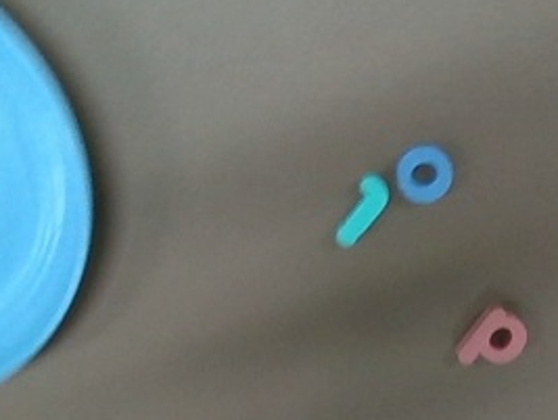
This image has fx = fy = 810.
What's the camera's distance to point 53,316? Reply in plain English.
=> Point 53,316 sits about 0.36 m away.
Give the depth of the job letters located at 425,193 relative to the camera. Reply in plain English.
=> Depth: 0.36 m.
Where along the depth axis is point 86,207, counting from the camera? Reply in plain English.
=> Around 0.35 m.
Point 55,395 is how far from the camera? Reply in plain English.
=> Depth: 0.39 m.
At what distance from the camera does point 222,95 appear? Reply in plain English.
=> Estimated at 0.36 m.
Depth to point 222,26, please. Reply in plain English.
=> Somewhere near 0.35 m.
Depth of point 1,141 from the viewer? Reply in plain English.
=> 0.36 m, roughly.
